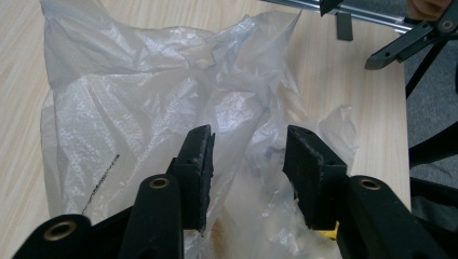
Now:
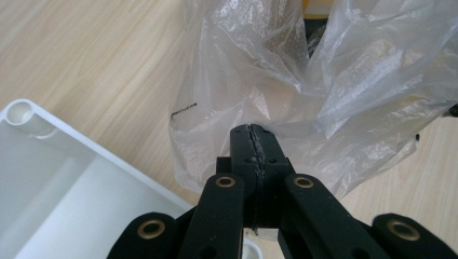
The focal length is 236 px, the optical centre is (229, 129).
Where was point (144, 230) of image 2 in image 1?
on the gripper
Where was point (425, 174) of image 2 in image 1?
out of view
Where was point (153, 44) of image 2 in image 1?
hidden
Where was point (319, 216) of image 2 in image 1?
on the gripper
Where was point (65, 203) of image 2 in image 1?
out of view
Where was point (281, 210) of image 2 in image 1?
on the gripper
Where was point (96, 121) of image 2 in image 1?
out of view
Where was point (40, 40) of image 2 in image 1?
out of view
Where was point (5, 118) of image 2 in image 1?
out of view
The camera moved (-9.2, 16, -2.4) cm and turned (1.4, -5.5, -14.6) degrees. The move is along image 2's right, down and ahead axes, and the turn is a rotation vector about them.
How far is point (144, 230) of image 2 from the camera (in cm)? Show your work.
In image 1: it moves with the camera, so can't triangulate
Depth by eye ≈ 5.7 cm
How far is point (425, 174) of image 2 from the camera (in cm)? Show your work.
In image 1: out of view, so can't triangulate
Depth by eye ≈ 23.8 cm
